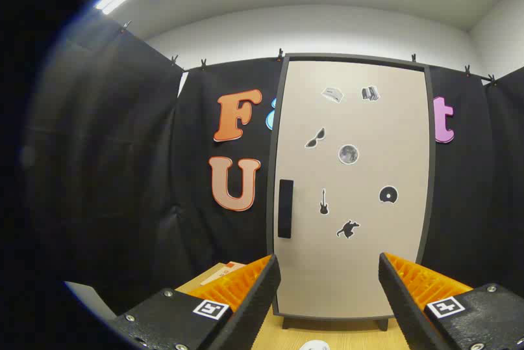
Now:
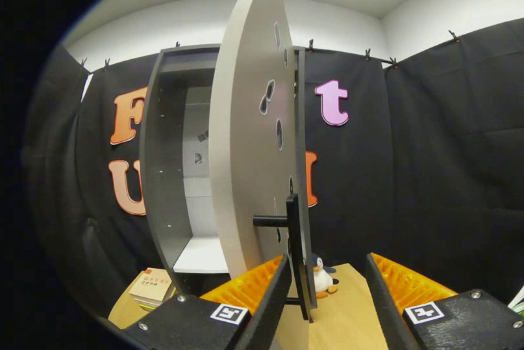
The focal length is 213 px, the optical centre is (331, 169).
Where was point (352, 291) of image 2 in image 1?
hidden
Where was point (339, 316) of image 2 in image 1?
hidden
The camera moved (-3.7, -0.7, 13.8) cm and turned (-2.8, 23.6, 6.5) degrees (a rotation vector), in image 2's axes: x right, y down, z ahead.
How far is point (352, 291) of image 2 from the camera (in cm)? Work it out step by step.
Match in image 1: hidden, so can't triangulate
Depth: about 70.5 cm
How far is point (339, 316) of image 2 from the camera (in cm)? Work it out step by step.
Match in image 1: hidden, so can't triangulate
Depth: about 55.1 cm
